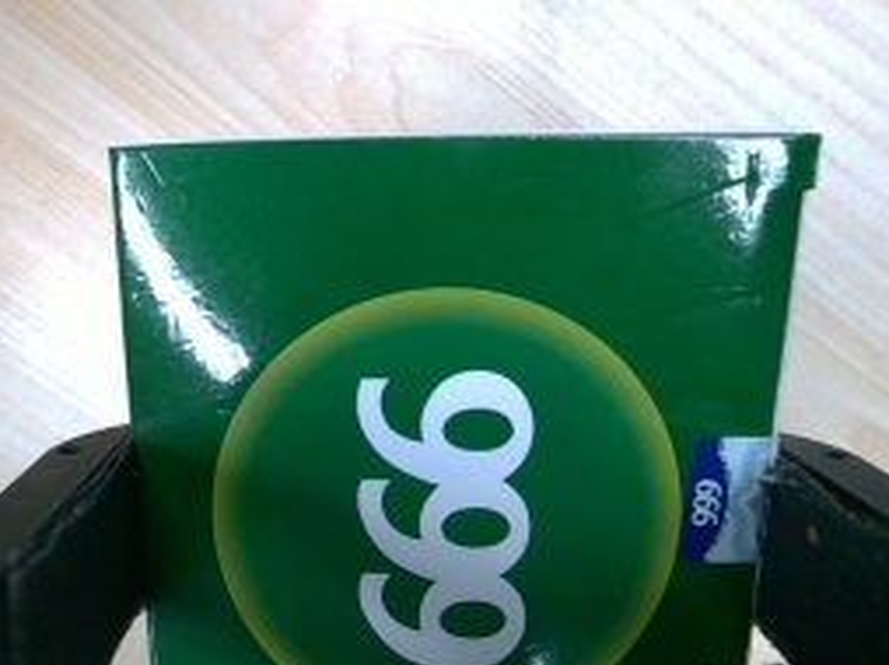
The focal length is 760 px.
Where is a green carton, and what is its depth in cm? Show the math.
Pixel: (456, 323)
Opposite edges: (141, 486), (754, 486)
Size in pixels = 754 - 141 = 613 px
True size ≈ 6.9 cm
Depth = focal length * true size / size in pixels = 760 * 6.9 / 613 = 8.6 cm
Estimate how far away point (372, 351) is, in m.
0.082
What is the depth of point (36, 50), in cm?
19.2
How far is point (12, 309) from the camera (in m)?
0.206
